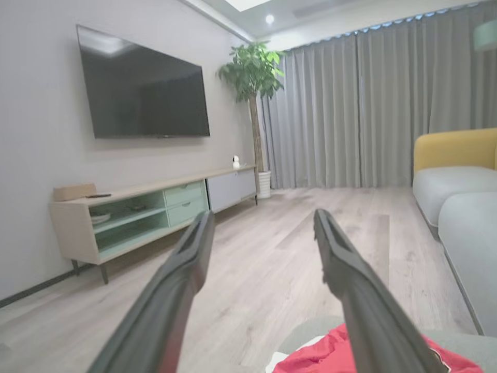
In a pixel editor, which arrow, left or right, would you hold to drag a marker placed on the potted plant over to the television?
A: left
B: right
A: left

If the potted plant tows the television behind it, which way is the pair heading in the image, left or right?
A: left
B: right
B: right

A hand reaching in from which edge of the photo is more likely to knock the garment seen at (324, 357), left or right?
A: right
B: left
A: right

